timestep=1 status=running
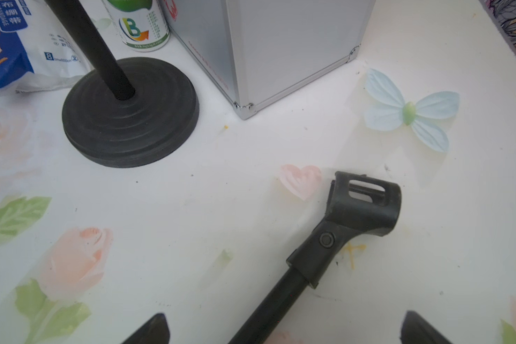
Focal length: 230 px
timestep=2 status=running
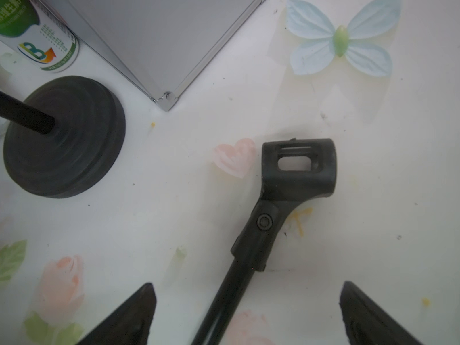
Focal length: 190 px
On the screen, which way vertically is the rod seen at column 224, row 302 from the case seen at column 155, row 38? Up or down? down
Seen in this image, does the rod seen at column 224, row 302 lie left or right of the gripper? left
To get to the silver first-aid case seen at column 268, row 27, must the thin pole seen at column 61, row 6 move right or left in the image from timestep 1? right
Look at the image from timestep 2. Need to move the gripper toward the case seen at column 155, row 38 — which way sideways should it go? left
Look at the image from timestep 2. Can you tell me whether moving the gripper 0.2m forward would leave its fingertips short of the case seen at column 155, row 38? no
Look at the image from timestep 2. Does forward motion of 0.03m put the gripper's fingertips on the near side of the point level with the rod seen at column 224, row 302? no
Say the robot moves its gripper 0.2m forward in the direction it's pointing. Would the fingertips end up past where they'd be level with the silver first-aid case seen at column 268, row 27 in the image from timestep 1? yes
